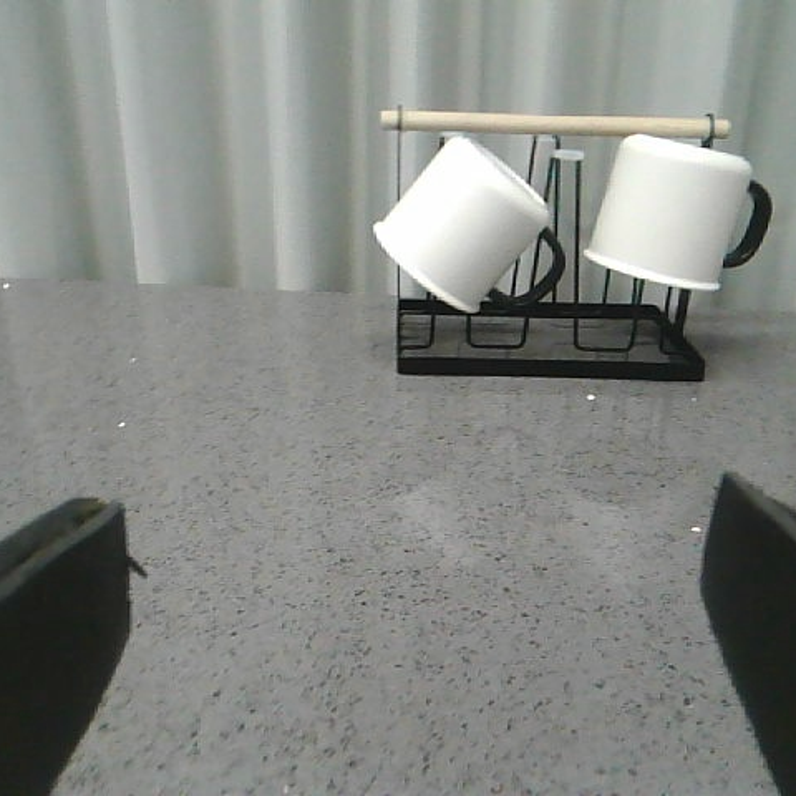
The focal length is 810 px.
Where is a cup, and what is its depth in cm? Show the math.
Pixel: (674, 199)
Edge pixels: (661, 282), (706, 149)
Size in pixels = sqrt((706 - 661)^2 + (282 - 149)^2) = 140 px
Physical size ≈ 8.6 cm
Distance = focal length * physical size / size in pixels = 810 * 8.6 / 140 = 49.8 cm
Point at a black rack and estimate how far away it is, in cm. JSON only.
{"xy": [577, 335], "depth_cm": 67.2}
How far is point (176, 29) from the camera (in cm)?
68.0
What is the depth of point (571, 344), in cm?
65.7
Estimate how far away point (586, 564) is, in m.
0.40
